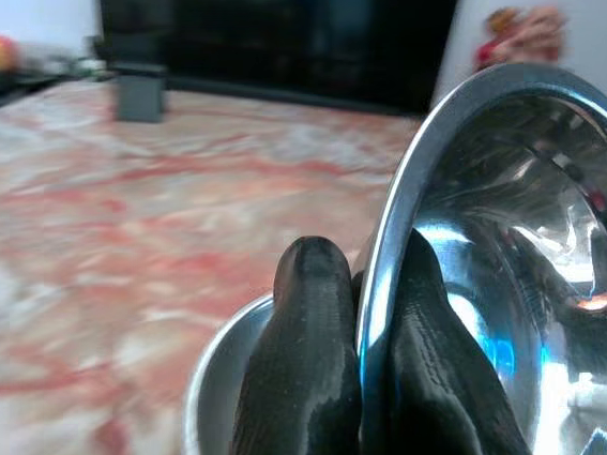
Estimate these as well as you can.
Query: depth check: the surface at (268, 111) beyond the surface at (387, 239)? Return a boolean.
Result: True
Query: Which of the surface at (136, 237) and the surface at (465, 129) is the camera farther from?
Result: The surface at (136, 237).
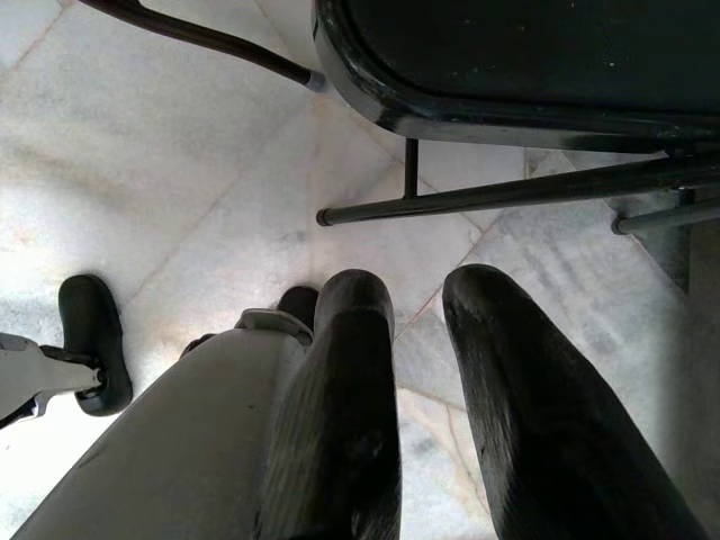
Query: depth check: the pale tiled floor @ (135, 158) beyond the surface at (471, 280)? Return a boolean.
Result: True
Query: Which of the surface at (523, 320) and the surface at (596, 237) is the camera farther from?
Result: The surface at (596, 237).
